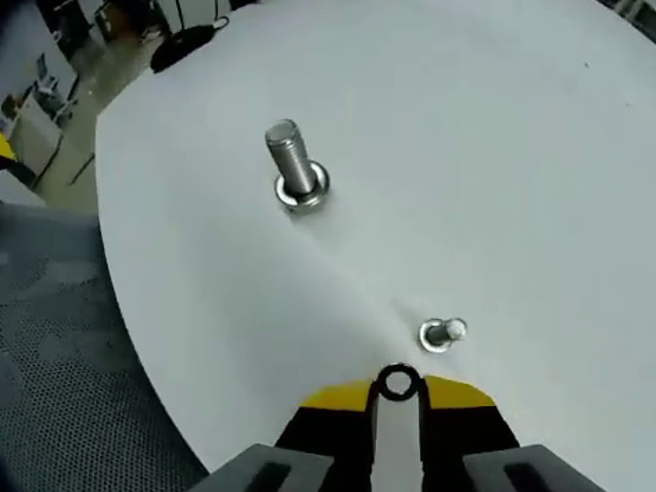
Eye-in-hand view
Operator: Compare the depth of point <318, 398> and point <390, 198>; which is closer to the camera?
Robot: point <318, 398>
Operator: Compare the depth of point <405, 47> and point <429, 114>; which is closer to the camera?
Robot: point <429, 114>
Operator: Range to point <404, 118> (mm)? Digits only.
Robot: 223
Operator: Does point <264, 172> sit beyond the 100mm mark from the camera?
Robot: yes
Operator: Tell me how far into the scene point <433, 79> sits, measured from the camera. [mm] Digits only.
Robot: 237
